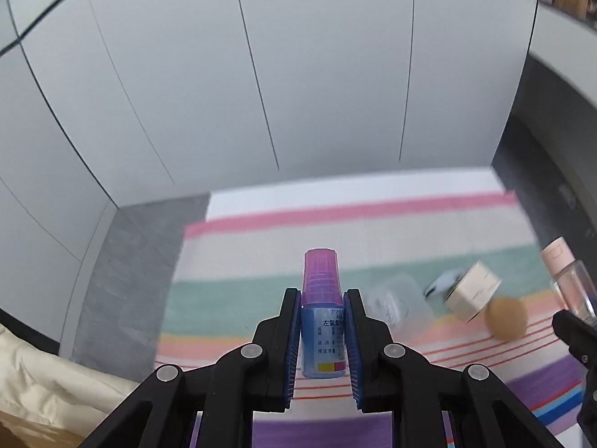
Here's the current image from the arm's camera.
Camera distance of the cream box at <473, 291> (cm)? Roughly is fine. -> approx. 29cm
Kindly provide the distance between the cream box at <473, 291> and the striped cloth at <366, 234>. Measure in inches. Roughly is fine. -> approx. 7in
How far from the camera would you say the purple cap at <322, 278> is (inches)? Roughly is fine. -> approx. 5in
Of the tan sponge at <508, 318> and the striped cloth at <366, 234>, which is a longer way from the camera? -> the striped cloth
